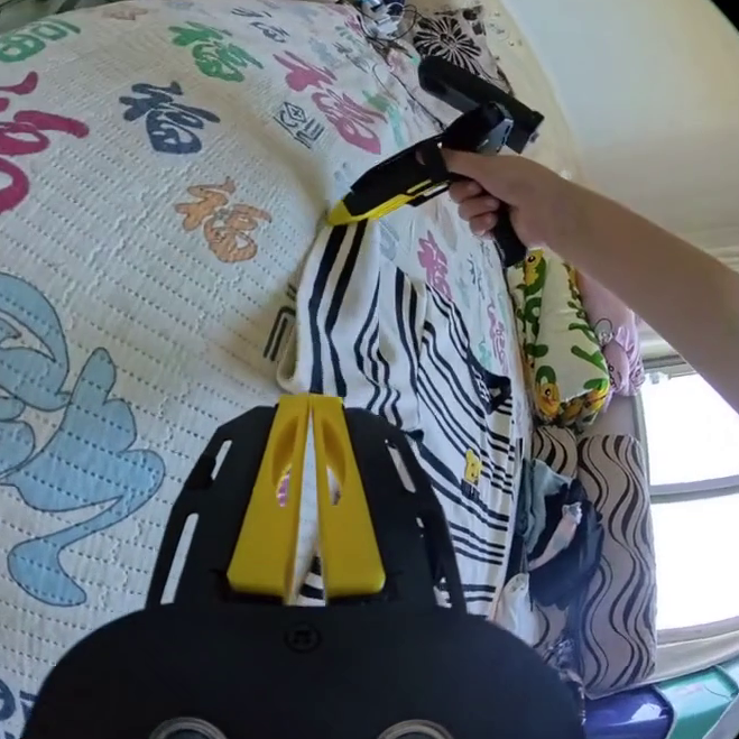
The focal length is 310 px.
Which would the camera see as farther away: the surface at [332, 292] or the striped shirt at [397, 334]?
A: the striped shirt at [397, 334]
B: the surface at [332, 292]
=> A: the striped shirt at [397, 334]
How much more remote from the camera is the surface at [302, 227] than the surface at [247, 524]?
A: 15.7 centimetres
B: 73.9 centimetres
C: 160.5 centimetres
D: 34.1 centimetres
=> A: 15.7 centimetres
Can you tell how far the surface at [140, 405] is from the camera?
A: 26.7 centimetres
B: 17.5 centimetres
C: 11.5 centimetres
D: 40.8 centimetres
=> C: 11.5 centimetres
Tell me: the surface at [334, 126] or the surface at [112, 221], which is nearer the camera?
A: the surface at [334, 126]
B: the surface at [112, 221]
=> B: the surface at [112, 221]
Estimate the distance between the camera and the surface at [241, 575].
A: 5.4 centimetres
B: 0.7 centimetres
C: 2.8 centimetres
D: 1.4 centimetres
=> A: 5.4 centimetres
